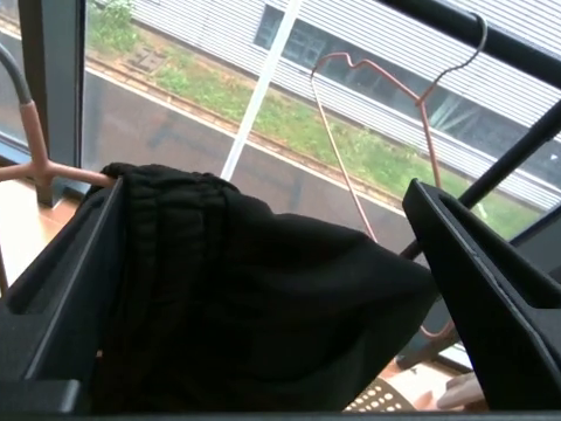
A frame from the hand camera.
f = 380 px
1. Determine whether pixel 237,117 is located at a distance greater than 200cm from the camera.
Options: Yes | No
No
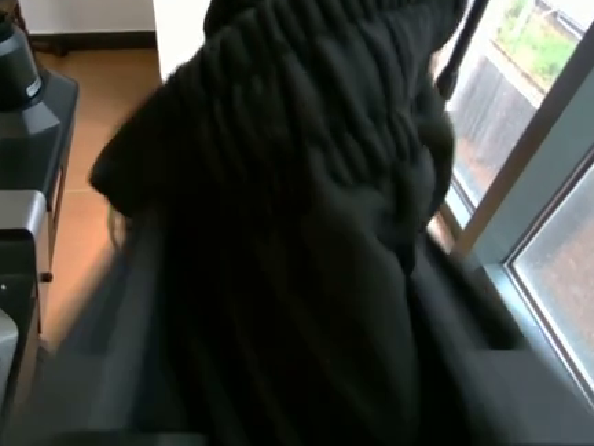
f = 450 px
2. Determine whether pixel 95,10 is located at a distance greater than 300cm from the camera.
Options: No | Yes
No
